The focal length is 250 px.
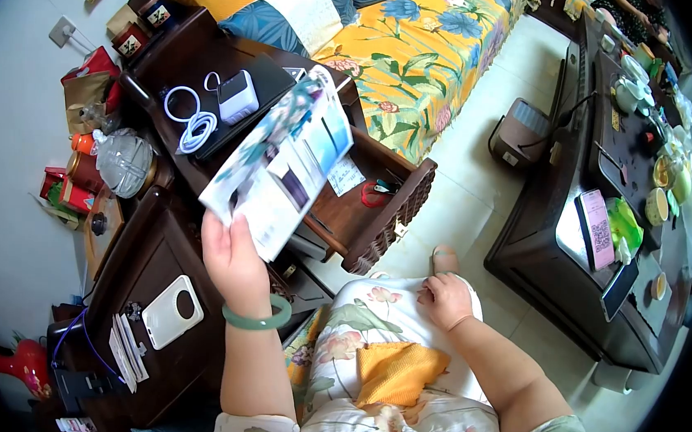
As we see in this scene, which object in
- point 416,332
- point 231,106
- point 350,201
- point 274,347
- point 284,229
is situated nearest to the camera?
point 274,347

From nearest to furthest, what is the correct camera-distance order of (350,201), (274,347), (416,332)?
(274,347) < (416,332) < (350,201)

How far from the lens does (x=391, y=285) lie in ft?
1.58

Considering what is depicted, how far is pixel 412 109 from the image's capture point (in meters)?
0.63

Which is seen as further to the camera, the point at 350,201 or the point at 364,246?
the point at 350,201

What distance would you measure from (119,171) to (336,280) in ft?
2.78

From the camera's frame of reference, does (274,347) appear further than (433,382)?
No

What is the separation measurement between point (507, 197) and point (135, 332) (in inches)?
49.81

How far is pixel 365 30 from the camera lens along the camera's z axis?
2.449 feet

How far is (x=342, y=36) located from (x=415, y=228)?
0.77 meters

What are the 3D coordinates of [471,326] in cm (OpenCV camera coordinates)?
(19.6, 17.6, 33.4)

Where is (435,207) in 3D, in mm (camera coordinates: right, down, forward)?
(334, -26, 908)

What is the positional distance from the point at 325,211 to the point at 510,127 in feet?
2.63

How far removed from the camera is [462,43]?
655 mm

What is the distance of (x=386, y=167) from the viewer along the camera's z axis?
1.572 feet

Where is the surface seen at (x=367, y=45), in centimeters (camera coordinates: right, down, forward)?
(8.4, -58.4, 72.4)

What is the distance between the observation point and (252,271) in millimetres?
218

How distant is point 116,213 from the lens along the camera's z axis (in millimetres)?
426

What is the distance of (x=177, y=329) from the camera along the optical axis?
1.049ft

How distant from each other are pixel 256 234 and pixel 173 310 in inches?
9.50

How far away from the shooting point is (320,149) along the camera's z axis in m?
0.31

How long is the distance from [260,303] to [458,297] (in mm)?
321

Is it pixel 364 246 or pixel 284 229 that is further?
pixel 364 246
